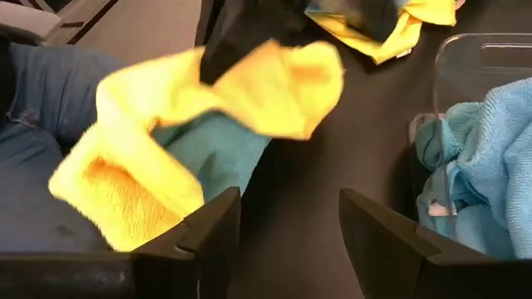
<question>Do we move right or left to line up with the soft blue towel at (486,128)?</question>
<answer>Right</answer>
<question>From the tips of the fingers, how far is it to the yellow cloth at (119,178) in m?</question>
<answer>Approximately 0.119 m</answer>
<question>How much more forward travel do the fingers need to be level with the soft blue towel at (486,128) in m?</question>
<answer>Approximately 0.102 m</answer>
